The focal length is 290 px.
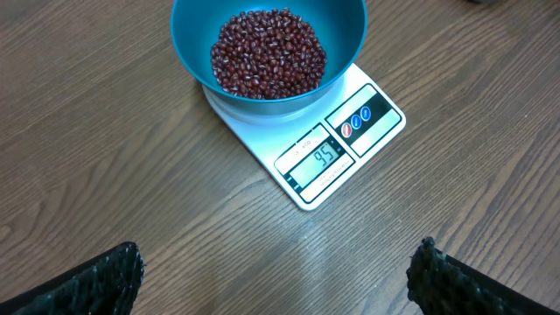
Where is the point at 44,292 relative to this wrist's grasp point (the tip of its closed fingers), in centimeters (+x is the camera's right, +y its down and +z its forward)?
(-5.1, -0.5, -3.4)

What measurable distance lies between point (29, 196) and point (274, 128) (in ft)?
0.887

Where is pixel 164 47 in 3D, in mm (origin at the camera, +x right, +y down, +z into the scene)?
(-145, -138, 352)

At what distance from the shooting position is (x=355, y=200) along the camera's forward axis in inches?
11.57

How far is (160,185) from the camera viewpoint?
30.1cm

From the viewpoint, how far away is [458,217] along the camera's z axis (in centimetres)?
28.8

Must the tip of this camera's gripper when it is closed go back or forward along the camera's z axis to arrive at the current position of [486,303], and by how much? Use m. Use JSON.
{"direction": "back", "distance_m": 0.032}

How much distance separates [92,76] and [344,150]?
31.2 cm

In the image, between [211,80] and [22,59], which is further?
[22,59]

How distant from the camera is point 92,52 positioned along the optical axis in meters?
0.351

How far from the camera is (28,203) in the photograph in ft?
0.973

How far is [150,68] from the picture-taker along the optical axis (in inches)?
13.52

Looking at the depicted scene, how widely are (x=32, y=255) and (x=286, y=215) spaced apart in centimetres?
25.7

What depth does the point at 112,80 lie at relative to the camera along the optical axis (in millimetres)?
339

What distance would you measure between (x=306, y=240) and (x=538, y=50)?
0.366 m

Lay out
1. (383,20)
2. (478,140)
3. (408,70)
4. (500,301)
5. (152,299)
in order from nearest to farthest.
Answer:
(500,301) → (152,299) → (478,140) → (408,70) → (383,20)

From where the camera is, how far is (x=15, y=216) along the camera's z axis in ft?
0.961

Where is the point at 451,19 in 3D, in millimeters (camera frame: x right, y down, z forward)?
(218, -178, 359)

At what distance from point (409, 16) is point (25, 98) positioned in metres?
0.482

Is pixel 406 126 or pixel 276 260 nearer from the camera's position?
pixel 276 260

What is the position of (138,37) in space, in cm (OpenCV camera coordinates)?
(-18.1, -15.4, 35.7)

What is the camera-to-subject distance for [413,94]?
329 millimetres

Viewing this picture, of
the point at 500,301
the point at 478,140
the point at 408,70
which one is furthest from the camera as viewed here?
the point at 408,70

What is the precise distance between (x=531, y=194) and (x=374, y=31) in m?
0.252

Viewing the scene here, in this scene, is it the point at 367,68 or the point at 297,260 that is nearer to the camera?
the point at 297,260

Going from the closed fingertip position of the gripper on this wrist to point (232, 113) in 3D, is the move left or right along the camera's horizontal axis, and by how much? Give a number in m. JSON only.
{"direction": "left", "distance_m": 0.046}

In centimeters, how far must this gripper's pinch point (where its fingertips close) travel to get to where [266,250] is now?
19.4
